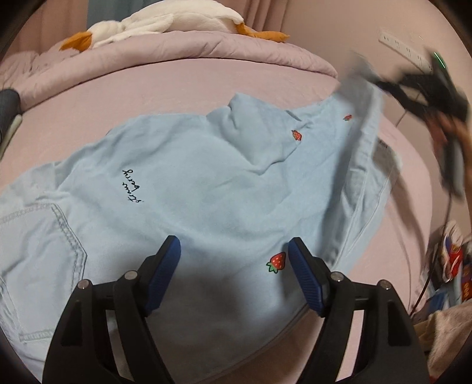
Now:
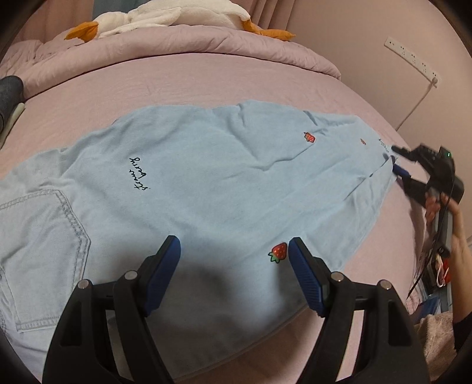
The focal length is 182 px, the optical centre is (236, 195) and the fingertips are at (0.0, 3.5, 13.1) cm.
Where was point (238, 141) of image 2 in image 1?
[231, 146]
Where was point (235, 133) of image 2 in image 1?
[228, 138]
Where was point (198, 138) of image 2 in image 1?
[191, 146]
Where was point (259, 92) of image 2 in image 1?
[256, 95]
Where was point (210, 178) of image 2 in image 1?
[203, 187]
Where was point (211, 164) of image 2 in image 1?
[204, 172]
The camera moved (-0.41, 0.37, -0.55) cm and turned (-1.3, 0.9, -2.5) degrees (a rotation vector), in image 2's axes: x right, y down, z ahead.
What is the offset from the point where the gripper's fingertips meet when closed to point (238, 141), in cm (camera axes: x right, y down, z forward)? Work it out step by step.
Same point in image 1: (231, 146)
Lens distortion: small
Without the rotation = (231, 146) rotated by (1.3, -0.9, 2.5) degrees = (230, 141)
Parallax in x = 230 − 238 = -8 px, too small to triangulate
Estimated depth ≈ 17.1 cm
Right of the camera = (x − centre x) × depth / focal length = (238 − 236) × 17.1 / 182 = 0.2 cm
Down from the camera = (y − centre y) × depth / focal length = (141 − 195) × 17.1 / 182 = -5.1 cm
From the fingertips = (right, down, depth) − fingertips = (0.2, -5.1, 17.1) − (0.0, 3.5, 13.1) = (0.2, -8.6, 4.0) cm
If I closed now, would that point be between the fingertips? no
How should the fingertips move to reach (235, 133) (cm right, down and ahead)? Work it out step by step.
Same point in image 1: (228, 138)
Lens distortion: small
Without the rotation = (228, 138) rotated by (1.3, -0.9, 2.5) degrees = (228, 133)
Parallax in x = 228 − 235 = -7 px, too small to triangulate
Estimated depth ≈ 17.6 cm
Right of the camera ≈ -0.1 cm
Down from the camera ≈ -6.2 cm
From the fingertips = (right, down, depth) − fingertips = (-0.1, -6.2, 17.6) − (0.0, 3.5, 13.1) = (-0.1, -9.7, 4.5) cm
If I closed now, would that point be between the fingertips? no
